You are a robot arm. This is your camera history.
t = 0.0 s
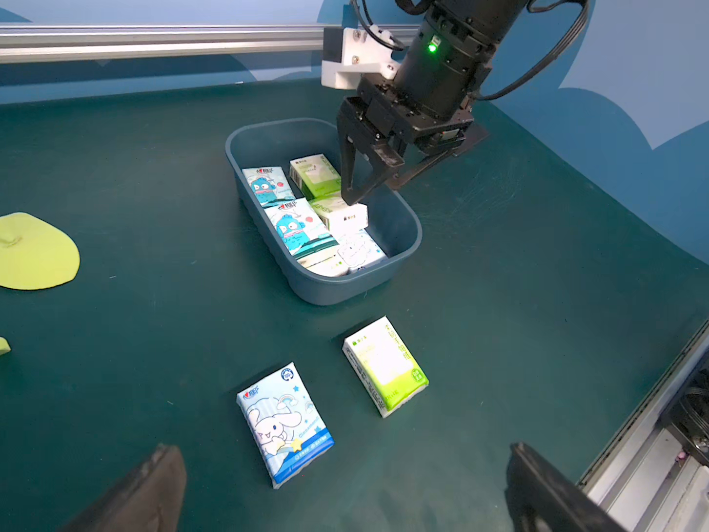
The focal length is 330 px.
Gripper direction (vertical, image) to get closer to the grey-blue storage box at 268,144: up.
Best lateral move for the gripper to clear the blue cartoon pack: right.
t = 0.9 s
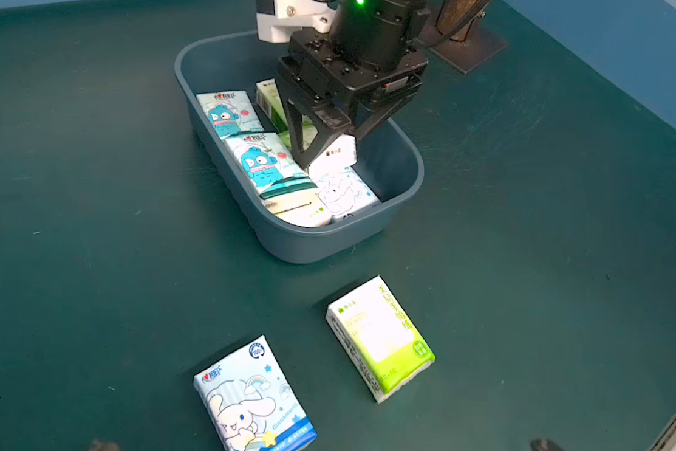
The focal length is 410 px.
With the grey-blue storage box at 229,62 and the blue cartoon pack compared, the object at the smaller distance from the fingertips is the blue cartoon pack.
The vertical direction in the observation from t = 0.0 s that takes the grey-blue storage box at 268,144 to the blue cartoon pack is down.
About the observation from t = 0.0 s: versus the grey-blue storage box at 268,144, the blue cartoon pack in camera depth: closer
